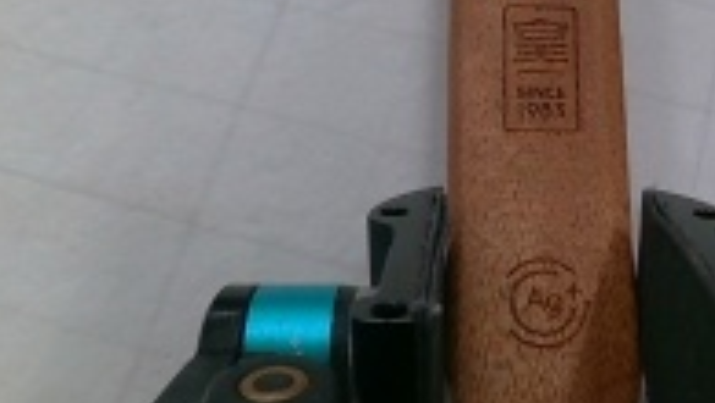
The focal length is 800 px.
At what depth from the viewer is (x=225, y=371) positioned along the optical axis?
0.237 ft

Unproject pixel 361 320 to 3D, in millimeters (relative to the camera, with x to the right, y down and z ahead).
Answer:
(1, 11, 71)

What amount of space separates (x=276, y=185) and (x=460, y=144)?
38 mm

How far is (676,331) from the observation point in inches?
3.11

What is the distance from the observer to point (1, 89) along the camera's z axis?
137 millimetres

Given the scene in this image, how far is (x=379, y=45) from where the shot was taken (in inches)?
5.20

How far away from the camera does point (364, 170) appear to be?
0.125m

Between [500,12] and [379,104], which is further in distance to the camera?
[379,104]

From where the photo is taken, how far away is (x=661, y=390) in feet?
0.272

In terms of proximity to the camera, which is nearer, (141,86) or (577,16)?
(577,16)

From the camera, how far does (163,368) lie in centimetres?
11.8

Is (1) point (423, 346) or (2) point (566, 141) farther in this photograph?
(2) point (566, 141)

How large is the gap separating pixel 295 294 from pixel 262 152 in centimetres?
4.9

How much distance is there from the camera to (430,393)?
73 mm

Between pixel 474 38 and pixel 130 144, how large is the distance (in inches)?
2.36

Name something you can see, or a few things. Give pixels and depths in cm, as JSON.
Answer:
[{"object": "wooden spatula", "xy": [540, 276], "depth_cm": 9.0}]

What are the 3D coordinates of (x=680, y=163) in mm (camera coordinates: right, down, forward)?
(51, -6, 119)

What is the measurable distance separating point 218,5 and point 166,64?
1.3cm
